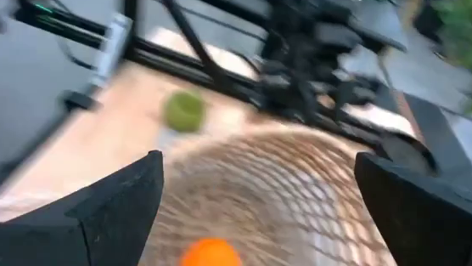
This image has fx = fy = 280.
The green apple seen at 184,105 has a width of 7.4 centimetres.
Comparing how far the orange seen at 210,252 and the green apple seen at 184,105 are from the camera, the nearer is the orange.
